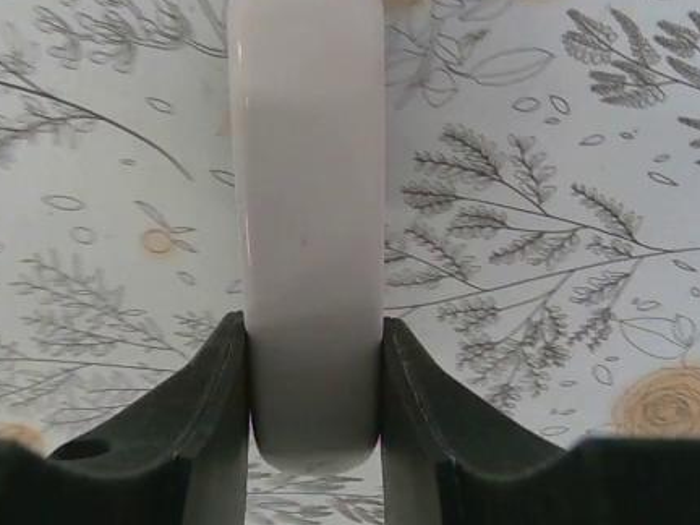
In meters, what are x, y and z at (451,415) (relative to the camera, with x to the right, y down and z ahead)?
(0.014, 0.021, 0.087)

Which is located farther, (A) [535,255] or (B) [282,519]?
(B) [282,519]

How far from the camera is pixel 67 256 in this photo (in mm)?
190

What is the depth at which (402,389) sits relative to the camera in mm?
99

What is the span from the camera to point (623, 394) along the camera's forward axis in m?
0.218

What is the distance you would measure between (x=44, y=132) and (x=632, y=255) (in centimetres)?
17.2

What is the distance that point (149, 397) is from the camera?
0.093m

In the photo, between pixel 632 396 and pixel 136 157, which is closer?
pixel 136 157

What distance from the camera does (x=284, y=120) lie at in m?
0.111

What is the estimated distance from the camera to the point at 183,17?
0.156 meters

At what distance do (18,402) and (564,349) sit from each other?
0.187 m

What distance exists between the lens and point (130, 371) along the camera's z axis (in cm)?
21.2

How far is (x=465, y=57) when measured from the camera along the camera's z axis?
162mm

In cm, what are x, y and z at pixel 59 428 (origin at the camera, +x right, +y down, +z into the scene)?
(-10.4, 6.0, 22.5)

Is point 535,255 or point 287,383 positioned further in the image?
point 535,255

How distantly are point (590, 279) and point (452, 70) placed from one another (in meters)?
0.078

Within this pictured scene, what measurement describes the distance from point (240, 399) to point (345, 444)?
0.153 ft

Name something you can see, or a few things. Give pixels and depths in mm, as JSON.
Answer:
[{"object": "stapler", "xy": [307, 141], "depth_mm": 113}]
